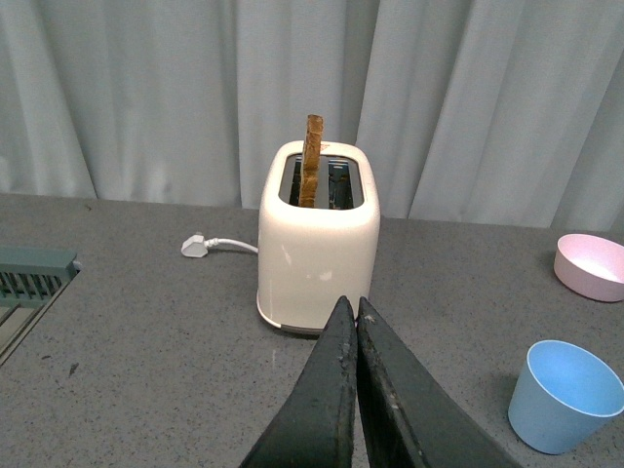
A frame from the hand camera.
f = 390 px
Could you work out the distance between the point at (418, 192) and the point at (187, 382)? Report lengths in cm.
47.1 cm
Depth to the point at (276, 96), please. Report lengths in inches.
23.6 in
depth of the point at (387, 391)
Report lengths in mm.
69 mm
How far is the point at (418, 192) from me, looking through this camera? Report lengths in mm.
669 mm
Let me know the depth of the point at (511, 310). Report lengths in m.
0.521 m
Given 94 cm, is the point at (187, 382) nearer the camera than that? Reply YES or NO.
YES
